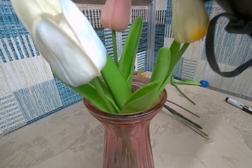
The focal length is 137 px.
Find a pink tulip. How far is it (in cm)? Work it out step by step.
Pixel: (116, 9)
Edge pixels: (105, 4), (130, 12)
Size in the image = √((130 - 105)² + (12 - 4)²) = 26 px
Real size ≈ 3.0 cm
Depth = focal length × real size / size in the image = 137 × 3.0 / 26 = 15.8 cm
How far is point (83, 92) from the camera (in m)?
0.123
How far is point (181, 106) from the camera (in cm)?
51.5
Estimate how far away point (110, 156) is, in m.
0.184
